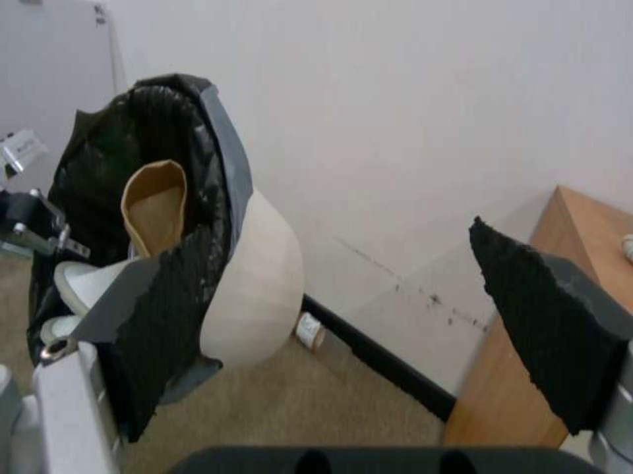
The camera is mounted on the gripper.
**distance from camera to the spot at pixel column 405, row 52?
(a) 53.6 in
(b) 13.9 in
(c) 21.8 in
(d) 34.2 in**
(c) 21.8 in

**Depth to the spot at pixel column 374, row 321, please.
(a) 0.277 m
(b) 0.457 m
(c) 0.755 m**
(c) 0.755 m

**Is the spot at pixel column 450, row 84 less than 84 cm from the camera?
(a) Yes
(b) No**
(a) Yes

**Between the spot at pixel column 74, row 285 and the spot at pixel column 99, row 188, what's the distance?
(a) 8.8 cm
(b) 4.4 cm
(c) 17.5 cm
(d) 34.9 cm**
(a) 8.8 cm

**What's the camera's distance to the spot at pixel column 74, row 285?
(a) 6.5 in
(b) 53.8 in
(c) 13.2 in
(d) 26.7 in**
(c) 13.2 in

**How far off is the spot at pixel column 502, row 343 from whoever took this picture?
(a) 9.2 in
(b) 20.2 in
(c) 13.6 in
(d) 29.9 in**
(b) 20.2 in

